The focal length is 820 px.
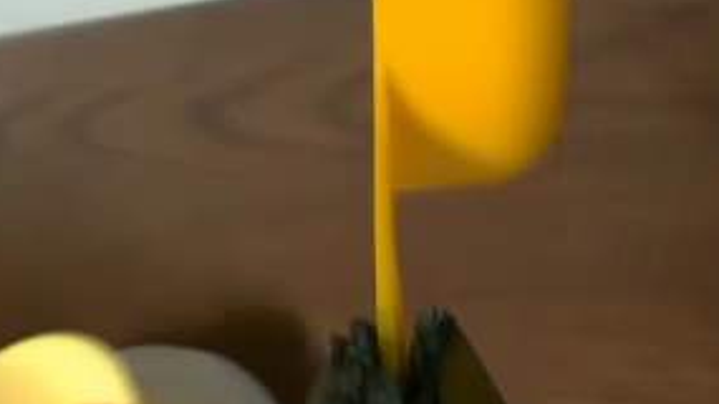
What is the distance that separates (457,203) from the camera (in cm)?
38.1

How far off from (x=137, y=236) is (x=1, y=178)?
150 mm

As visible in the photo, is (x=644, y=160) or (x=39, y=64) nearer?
(x=644, y=160)

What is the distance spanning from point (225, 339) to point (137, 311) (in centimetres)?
6.2

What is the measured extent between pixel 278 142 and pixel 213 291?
9.0 centimetres

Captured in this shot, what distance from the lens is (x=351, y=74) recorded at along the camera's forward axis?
0.460 m

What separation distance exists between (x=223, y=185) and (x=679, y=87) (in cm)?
24.1

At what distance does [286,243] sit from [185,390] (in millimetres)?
100

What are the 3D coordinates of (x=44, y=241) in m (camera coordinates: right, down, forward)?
(-0.187, 0.022, 0.494)

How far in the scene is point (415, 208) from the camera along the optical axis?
39.1 cm

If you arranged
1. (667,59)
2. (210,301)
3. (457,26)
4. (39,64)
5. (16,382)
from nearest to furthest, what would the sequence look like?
(457,26) → (16,382) → (667,59) → (210,301) → (39,64)

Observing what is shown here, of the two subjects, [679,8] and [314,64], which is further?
[314,64]

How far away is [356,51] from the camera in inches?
18.47

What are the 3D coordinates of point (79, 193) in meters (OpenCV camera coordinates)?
(-0.171, -0.007, 0.507)

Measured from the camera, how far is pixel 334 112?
0.449m

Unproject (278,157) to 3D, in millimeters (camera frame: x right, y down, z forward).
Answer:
(-44, -25, 449)

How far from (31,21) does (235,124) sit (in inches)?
10.35

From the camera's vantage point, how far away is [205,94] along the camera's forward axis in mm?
505

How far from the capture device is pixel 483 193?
37.9 cm

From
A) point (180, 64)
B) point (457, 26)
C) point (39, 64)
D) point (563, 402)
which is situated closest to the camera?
point (457, 26)

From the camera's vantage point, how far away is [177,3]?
0.578 meters

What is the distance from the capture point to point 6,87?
2.016ft

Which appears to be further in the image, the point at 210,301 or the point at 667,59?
the point at 210,301
